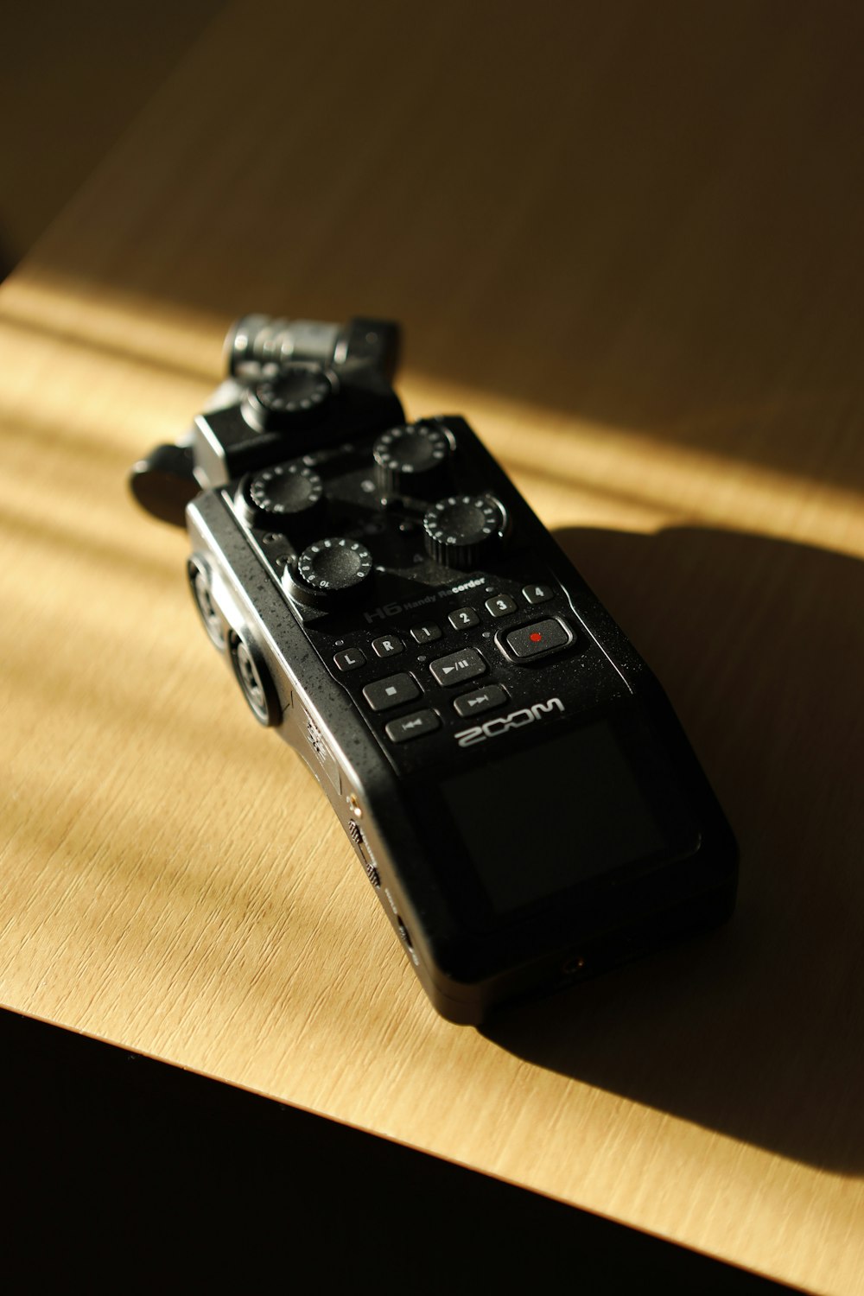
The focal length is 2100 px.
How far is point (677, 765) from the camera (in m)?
0.48
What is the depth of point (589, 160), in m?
0.71
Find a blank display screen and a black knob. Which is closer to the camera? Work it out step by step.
Blank display screen: pixel (552, 816), depth: about 47.6 cm
Black knob: pixel (289, 398), depth: about 54.7 cm
Compare the depths: 47.6 < 54.7
Closer to the camera: blank display screen
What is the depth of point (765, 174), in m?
0.70
